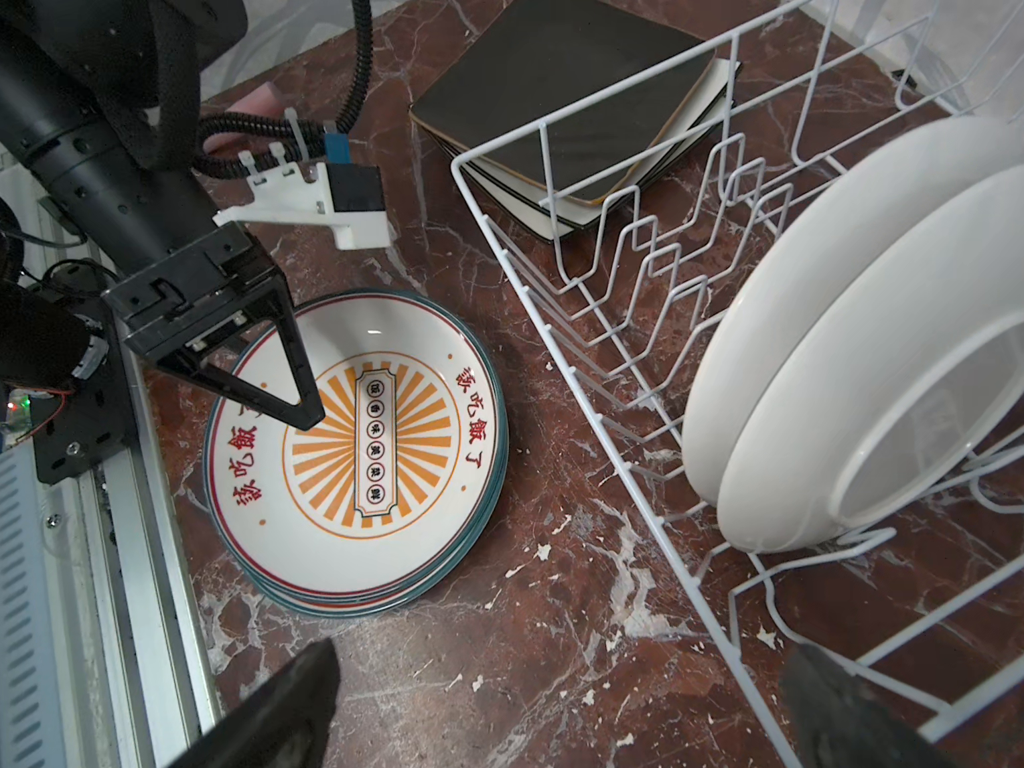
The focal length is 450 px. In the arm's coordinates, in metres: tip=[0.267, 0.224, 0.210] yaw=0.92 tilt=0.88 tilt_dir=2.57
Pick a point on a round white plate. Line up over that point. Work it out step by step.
Round white plate: pixel (948, 155)
Where the gripper would land: (581, 632)
Gap right in the picture: about 0.138 m
Gap up in the picture: about 0.145 m
Picture right, in the arm's axes = (cos(yaw), sin(yaw)) = (cos(0.92), sin(0.92)) = (0.606, 0.796)
Picture up, in the arm's axes = (-sin(yaw), cos(yaw)) = (-0.796, 0.606)
Move = gap right * picture right + gap up * picture up = 0.138 * (0.606, 0.796) + 0.145 * (-0.796, 0.606) = (-0.032, 0.198) m
Goal = tip + move = (0.267, 0.224) + (-0.032, 0.198) = (0.235, 0.422) m
Distance to move = sqrt((-0.032)^2 + 0.198^2) = 0.201 m
Lined up before moving (within 0.02 m)? 0.201 >= 0.02, so no
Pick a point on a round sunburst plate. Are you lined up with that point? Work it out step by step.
Round sunburst plate: pixel (350, 509)
Where the gripper would land: (581, 632)
Gap right in the picture: about -0.155 m
Gap up in the picture: about 0.073 m
Picture right, in the arm's axes = (cos(yaw), sin(yaw)) = (cos(0.92), sin(0.92)) = (0.606, 0.796)
Picture up, in the arm's axes = (-sin(yaw), cos(yaw)) = (-0.796, 0.606)
Move = gap right * picture right + gap up * picture up = -0.155 * (0.606, 0.796) + 0.073 * (-0.796, 0.606) = (-0.152, -0.079) m
Goal = tip + move = (0.267, 0.224) + (-0.152, -0.079) = (0.115, 0.145) m
Distance to move = sqrt((-0.152)^2 + (-0.079)^2) = 0.171 m
Lined up (within 0.02 m)? 0.171 >= 0.02, so no
